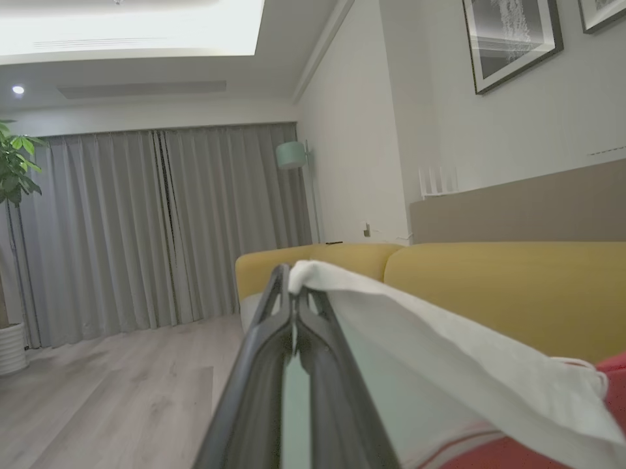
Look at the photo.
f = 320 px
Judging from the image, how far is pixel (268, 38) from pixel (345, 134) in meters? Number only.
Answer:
1.02
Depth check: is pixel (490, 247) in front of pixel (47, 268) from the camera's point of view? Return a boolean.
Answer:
true
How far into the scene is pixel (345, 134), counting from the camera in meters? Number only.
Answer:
2.49
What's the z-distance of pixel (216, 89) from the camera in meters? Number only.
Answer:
3.22
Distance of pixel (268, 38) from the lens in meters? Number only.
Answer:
2.57
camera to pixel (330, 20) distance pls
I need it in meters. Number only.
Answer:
2.37
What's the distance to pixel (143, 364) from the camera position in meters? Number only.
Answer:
2.16
